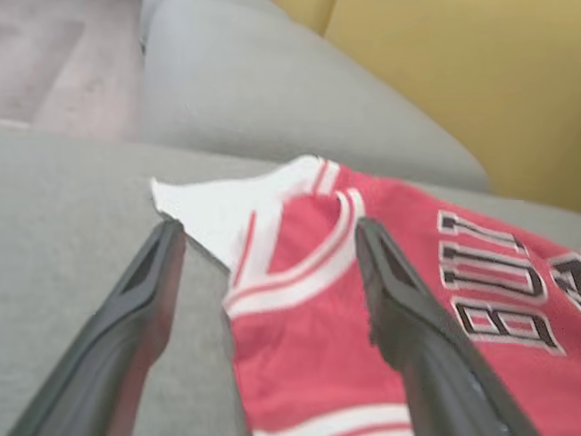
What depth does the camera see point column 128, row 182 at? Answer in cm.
30.7 centimeters.
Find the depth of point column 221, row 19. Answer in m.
1.069 meters.
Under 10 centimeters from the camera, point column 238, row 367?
No.
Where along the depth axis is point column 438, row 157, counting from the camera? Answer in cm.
73.3 centimeters.
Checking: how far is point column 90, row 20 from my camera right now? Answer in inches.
80.0 inches.
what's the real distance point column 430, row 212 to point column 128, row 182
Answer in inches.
8.1 inches.
